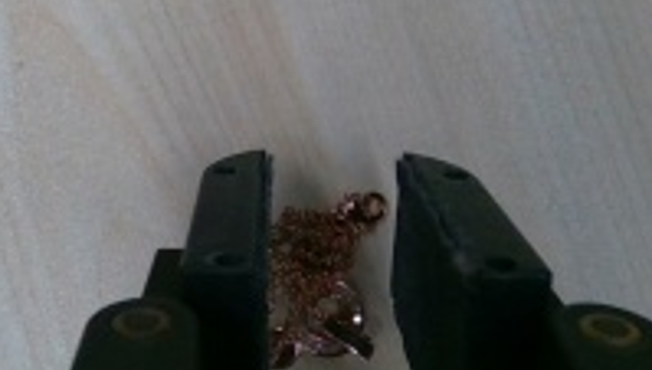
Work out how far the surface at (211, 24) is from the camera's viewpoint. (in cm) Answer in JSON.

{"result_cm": 11.2}

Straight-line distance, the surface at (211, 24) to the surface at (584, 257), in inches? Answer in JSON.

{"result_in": 2.9}

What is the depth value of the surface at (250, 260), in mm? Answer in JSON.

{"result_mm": 73}

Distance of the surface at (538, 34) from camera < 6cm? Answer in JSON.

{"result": false}

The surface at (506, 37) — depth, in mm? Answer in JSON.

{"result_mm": 118}

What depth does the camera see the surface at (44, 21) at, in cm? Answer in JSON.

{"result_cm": 10.9}

